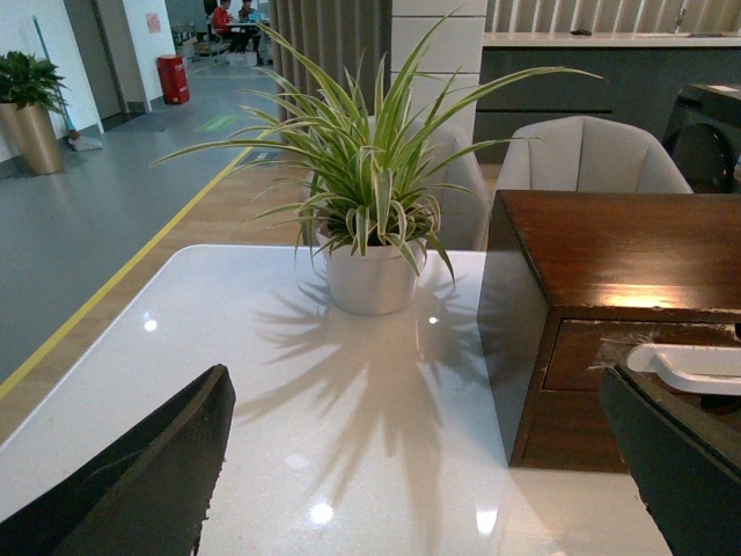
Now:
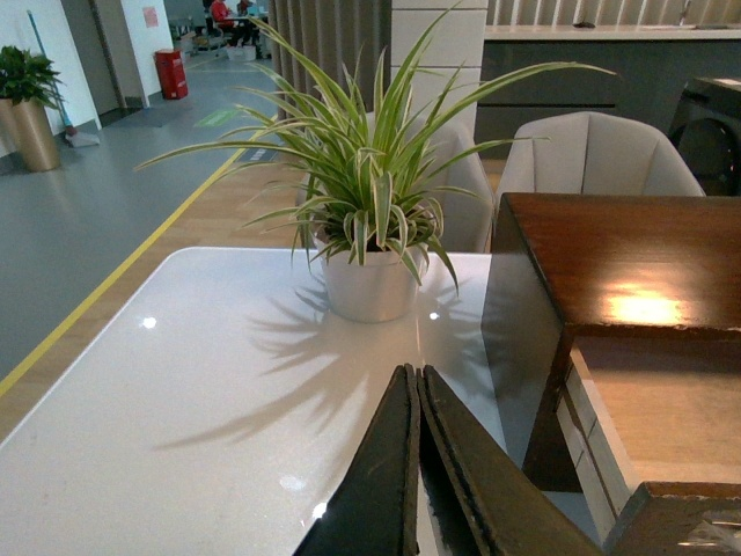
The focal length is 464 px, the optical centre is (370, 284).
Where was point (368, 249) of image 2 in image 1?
[369, 243]
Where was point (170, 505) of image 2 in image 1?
hidden
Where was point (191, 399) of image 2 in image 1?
hidden
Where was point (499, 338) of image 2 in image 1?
[494, 330]
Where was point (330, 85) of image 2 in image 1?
[332, 86]
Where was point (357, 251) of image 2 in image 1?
[358, 244]
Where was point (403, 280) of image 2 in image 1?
[403, 274]
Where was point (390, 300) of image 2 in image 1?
[390, 293]
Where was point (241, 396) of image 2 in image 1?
[247, 383]
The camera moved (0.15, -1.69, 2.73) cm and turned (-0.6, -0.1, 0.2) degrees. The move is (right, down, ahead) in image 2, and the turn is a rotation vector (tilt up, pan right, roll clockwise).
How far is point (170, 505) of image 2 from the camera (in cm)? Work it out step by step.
Match in image 1: hidden, so can't triangulate
Depth ≈ 44.9 cm
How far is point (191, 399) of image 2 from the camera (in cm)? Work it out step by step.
Match in image 1: hidden, so can't triangulate
Depth ≈ 57.0 cm
